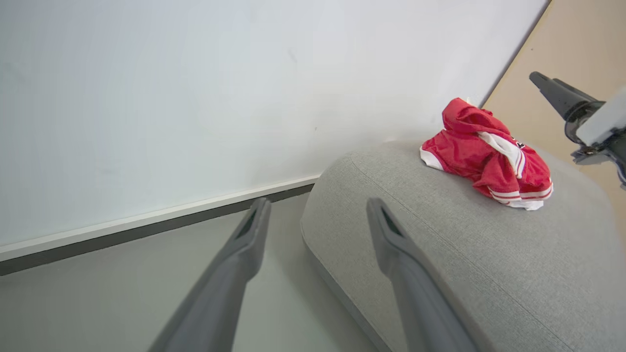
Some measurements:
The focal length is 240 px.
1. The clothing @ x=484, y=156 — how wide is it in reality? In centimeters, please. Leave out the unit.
11.5
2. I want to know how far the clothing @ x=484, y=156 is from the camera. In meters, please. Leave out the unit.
0.401
